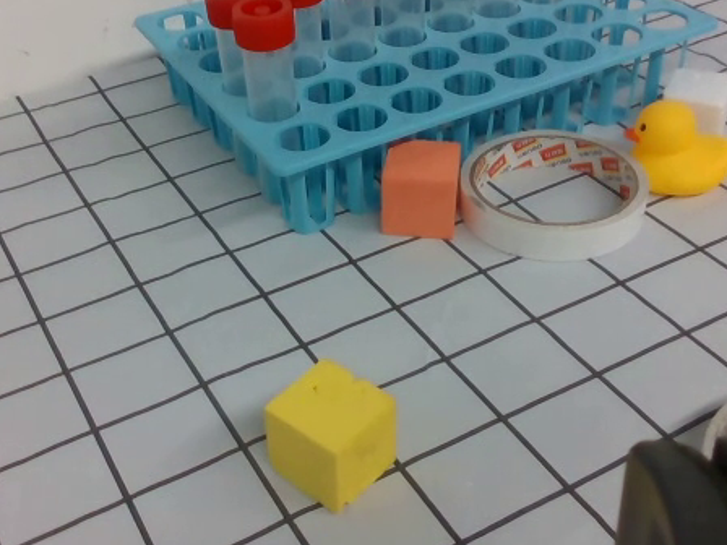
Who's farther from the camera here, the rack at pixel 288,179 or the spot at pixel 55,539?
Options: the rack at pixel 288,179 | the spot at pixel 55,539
the rack at pixel 288,179
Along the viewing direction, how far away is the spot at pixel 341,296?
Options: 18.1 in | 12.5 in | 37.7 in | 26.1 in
18.1 in
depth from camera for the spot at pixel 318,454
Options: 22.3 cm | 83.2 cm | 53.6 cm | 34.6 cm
34.6 cm
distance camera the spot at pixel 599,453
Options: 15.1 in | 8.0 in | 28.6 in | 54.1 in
15.1 in
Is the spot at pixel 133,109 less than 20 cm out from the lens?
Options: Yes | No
No
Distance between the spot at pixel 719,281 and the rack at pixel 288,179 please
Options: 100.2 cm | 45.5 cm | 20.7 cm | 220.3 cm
20.7 cm
